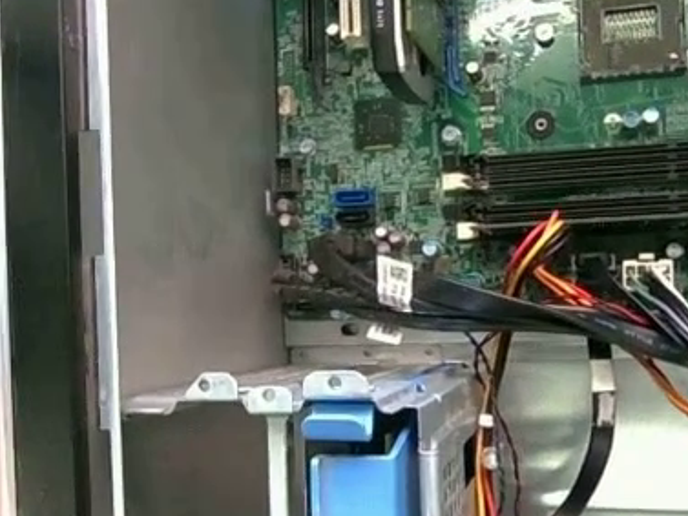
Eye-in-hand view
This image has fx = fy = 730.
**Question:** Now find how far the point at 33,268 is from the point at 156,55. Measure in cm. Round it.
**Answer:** 10 cm

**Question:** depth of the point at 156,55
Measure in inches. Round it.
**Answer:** 10 in

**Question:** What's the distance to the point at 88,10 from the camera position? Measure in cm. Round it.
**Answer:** 20 cm

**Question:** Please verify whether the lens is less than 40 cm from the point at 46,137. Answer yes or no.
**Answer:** yes

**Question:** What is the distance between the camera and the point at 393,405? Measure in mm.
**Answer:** 182 mm

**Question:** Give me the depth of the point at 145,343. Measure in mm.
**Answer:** 238 mm

